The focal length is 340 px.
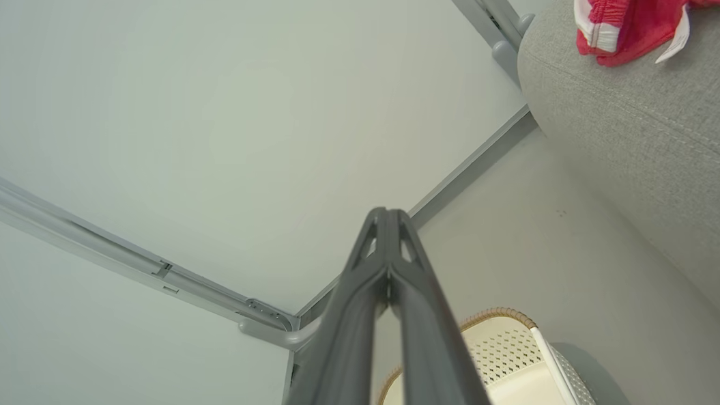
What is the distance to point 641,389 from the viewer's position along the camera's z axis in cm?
37.9

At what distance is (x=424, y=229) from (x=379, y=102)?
0.375 meters

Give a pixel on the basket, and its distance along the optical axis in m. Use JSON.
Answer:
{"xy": [520, 369], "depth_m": 0.474}

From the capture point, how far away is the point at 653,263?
1.424 ft

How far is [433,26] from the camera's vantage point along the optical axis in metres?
0.620

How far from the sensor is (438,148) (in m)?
0.767

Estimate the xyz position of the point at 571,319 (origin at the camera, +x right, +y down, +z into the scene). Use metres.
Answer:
(0.318, 0.176, 0.489)

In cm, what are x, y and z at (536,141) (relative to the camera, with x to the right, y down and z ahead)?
(40.3, -14.0, 73.8)

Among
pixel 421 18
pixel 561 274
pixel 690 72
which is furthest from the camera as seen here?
pixel 421 18

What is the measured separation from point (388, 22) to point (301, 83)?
0.694ft

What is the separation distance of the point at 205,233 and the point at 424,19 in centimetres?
73.5

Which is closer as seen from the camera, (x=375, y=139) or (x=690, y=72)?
(x=690, y=72)

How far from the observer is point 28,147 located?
698mm

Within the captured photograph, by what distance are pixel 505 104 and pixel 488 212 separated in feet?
0.784

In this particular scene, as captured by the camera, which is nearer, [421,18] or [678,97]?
[678,97]

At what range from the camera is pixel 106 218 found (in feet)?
2.721

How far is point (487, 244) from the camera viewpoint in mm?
699

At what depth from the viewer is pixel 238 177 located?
807 millimetres
